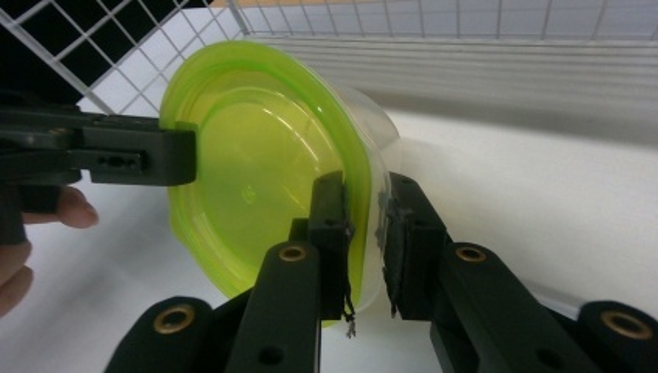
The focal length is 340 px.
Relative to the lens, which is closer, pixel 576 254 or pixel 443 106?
pixel 576 254

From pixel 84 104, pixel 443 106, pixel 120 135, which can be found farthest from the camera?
pixel 84 104

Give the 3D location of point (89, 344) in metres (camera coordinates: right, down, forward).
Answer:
(-0.144, 0.095, 0.201)

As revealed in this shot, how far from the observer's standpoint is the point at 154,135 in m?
0.113

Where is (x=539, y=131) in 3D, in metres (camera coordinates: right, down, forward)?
(0.106, -0.028, 0.168)

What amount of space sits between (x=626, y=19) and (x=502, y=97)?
0.283 feet

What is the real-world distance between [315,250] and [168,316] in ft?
0.098

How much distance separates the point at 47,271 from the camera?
252 mm

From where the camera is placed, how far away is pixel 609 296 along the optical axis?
12.1 cm

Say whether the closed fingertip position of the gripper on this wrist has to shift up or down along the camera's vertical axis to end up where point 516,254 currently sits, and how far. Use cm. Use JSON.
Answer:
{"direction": "down", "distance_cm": 2.0}

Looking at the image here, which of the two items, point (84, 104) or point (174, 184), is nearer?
point (174, 184)

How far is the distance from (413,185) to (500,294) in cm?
4.5

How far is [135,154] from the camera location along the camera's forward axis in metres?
0.111

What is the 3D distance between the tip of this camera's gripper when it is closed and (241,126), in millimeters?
54

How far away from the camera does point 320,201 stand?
8.8cm

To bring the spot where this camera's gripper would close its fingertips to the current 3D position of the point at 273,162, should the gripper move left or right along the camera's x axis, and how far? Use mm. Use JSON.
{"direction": "left", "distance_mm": 29}

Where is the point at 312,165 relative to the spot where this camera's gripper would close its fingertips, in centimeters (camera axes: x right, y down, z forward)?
(-1.4, -1.6, 0.3)

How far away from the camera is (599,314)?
0.055 m

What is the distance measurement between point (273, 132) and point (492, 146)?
11.6 cm

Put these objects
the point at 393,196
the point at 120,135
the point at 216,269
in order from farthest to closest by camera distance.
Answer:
the point at 216,269, the point at 120,135, the point at 393,196

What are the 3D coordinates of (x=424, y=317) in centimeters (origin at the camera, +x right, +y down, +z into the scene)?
(2.3, 3.1, 8.0)

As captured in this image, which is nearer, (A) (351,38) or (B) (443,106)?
(B) (443,106)

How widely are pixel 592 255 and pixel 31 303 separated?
1.099 feet

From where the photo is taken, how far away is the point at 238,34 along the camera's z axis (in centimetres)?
34.3

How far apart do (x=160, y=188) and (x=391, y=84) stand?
0.192 meters

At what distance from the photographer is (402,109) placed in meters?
0.208

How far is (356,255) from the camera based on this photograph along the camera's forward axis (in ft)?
0.330
